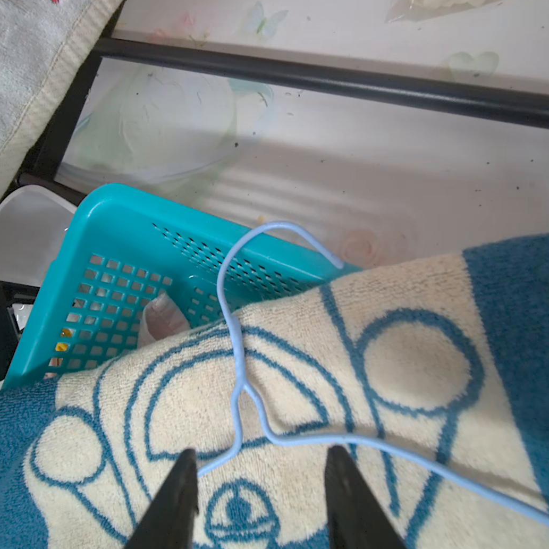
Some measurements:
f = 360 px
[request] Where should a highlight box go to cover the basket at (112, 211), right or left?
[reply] left
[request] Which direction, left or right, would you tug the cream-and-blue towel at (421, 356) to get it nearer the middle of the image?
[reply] left
